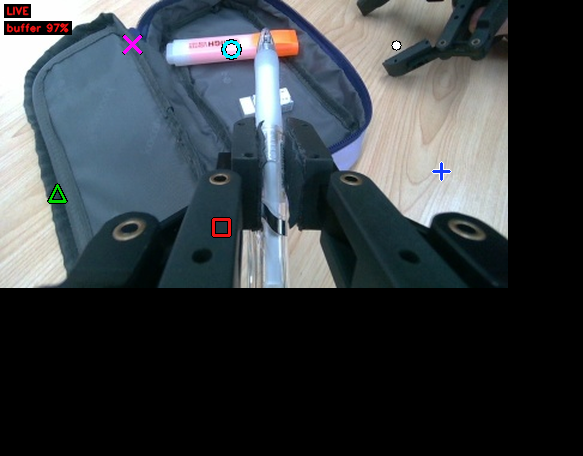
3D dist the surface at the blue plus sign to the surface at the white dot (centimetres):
15.0
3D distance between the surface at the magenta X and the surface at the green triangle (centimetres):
12.5
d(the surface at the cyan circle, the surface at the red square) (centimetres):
20.5
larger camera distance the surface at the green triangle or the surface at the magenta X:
surface at the magenta X
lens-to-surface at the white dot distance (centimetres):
28.5
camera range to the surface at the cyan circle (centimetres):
23.4
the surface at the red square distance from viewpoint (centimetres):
5.8
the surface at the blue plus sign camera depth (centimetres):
21.3
